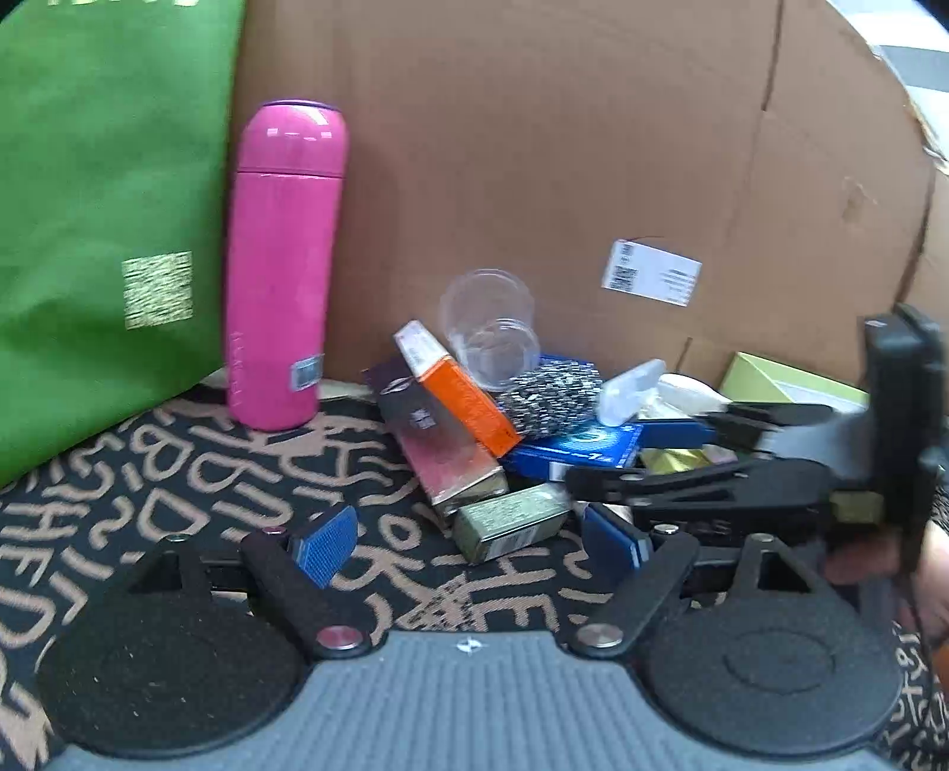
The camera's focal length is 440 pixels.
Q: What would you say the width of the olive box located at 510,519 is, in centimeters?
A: about 2.8 cm
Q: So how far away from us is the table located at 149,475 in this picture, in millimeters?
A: about 195 mm
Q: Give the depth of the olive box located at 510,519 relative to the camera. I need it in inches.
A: about 8.2 in
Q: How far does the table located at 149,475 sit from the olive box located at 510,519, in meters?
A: about 0.199 m
